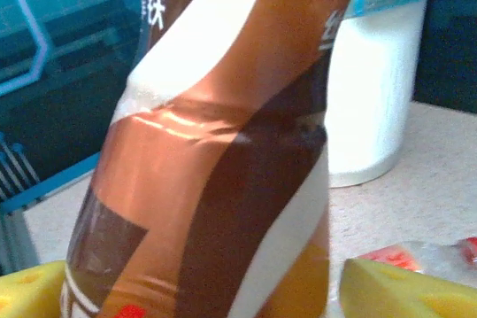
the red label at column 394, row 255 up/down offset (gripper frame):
down by 6.6 inches
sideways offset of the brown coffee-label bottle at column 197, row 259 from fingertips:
left by 0.1 inches
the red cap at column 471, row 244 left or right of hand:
right
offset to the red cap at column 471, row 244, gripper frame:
right by 10.5 inches / down by 6.6 inches / forward by 7.9 inches
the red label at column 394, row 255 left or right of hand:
right
